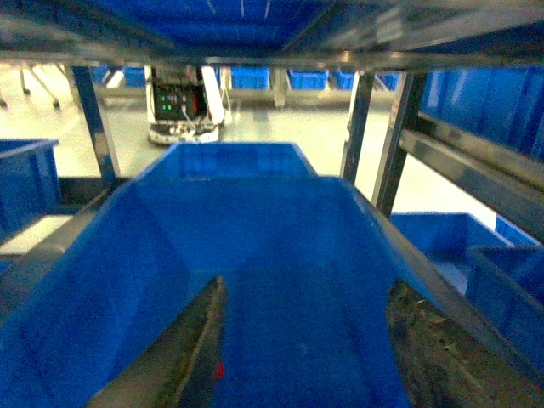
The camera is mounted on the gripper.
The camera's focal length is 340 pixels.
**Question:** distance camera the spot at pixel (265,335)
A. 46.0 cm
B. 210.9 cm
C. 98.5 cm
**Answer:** A

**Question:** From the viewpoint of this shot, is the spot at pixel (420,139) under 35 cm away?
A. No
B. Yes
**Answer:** A

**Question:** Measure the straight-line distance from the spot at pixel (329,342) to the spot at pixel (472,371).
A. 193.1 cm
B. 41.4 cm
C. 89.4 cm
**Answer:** B

